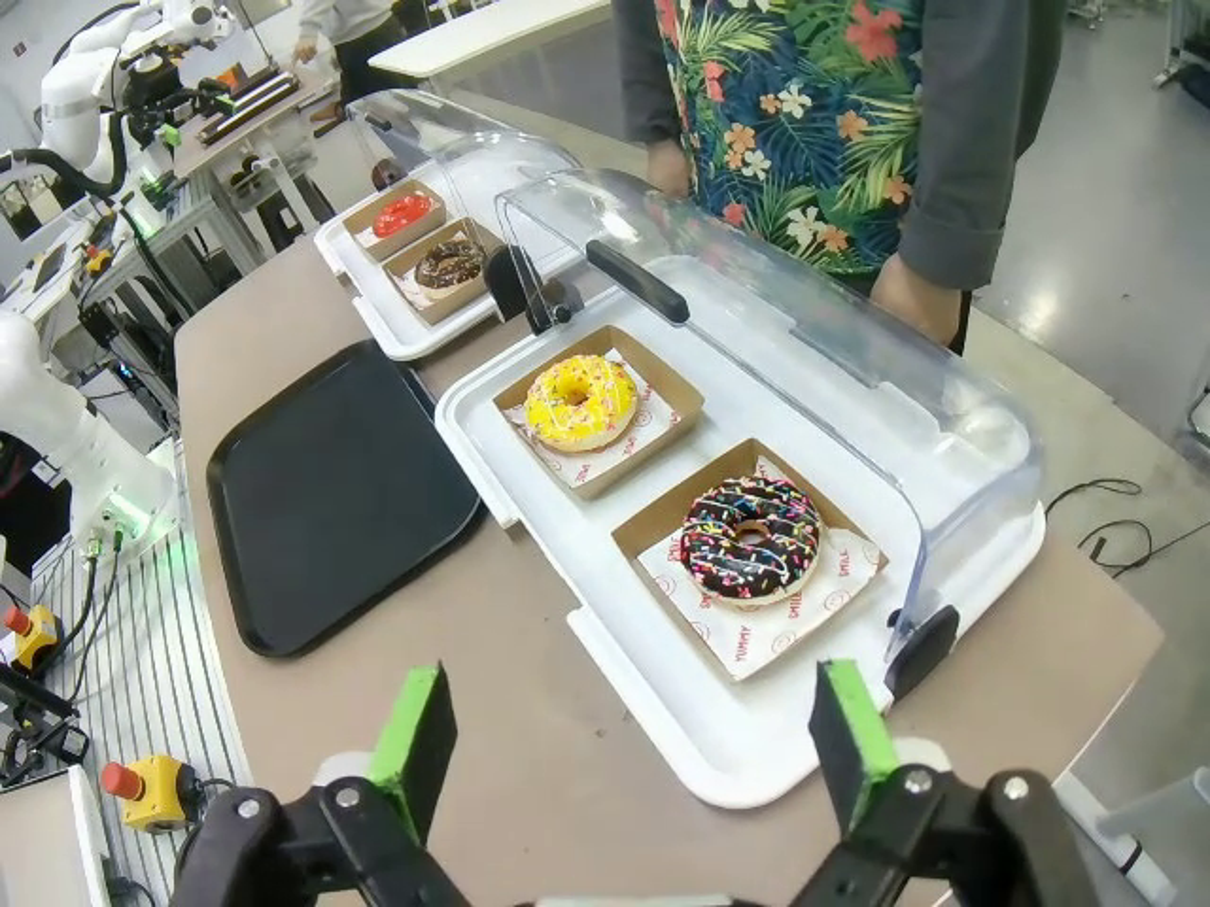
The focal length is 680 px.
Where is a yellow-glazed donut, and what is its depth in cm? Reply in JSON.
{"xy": [581, 401], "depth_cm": 57.4}
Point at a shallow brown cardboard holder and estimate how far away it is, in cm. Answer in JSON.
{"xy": [607, 339], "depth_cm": 61.3}
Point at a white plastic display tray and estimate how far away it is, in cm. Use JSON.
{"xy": [732, 741], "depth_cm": 38.6}
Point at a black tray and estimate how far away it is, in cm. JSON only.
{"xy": [337, 486], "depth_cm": 62.7}
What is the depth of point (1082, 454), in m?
1.286
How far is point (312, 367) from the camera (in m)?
0.765
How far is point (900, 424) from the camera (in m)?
0.303
